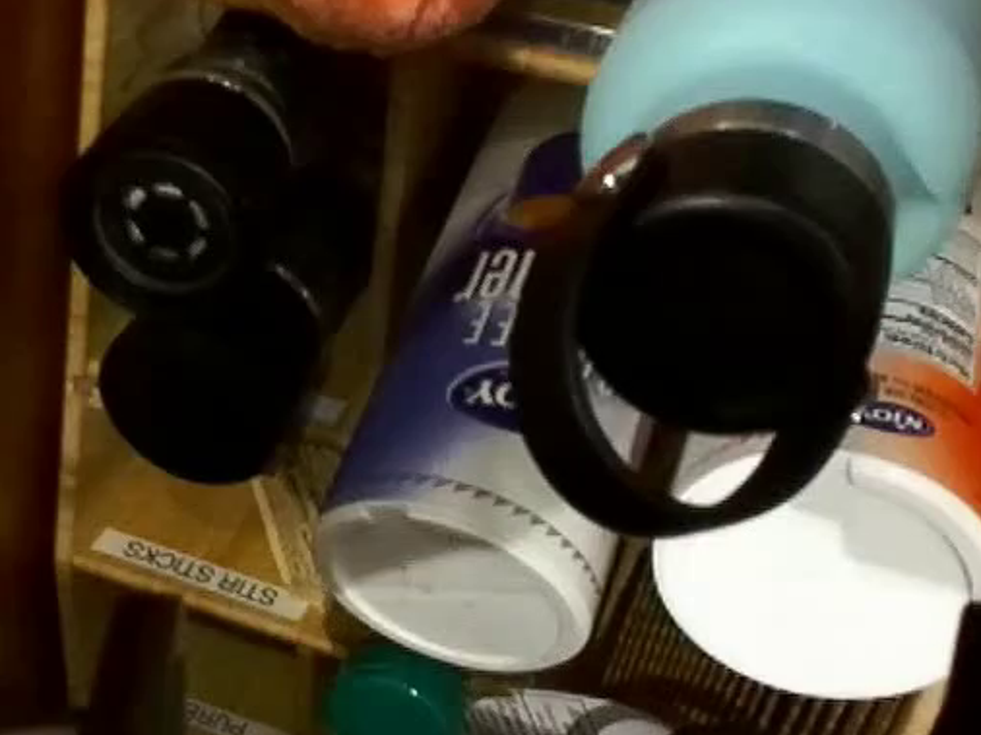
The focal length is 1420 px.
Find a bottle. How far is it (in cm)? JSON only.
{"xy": [784, 113], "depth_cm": 23.4}
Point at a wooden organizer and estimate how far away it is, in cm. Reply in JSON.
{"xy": [206, 545], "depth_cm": 54.2}
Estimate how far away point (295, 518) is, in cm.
51.9
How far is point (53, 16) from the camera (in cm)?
42.7
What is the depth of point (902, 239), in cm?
26.3
